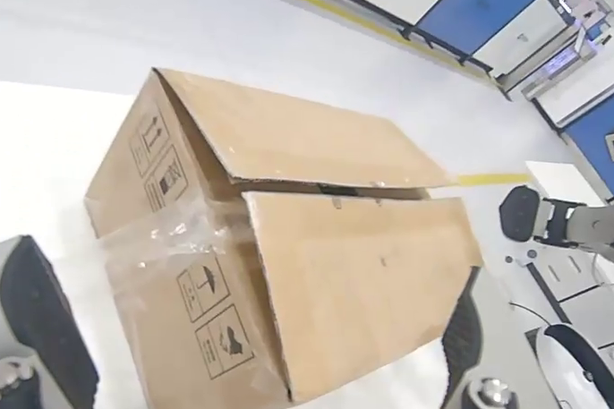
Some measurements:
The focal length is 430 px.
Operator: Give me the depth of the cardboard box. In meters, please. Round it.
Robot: 0.25 m
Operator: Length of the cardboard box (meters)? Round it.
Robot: 0.34 m
